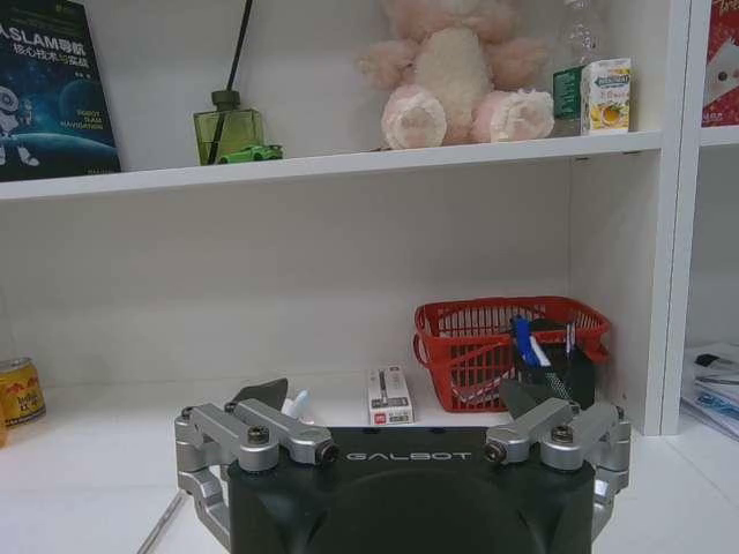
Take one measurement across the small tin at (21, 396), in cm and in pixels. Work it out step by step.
Actual span ≈ 9.5 cm
Edges: (13, 360), (27, 422)
Span in pixels = √((27 − 13)² + (422 − 360)²) = 64 px
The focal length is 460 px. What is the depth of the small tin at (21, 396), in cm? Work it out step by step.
Distance from the camera = focal length × actual span ÷ span in pixels = 460 × 9.5 ÷ 64 = 68.3 cm
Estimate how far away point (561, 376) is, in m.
0.484
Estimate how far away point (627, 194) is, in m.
0.533
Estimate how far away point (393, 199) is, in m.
0.714
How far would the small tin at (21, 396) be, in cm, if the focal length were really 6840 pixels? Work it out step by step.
Distance from the camera = focal length × actual span ÷ span in pixels = 6840 × 9.5 ÷ 64 = 1015.3 cm
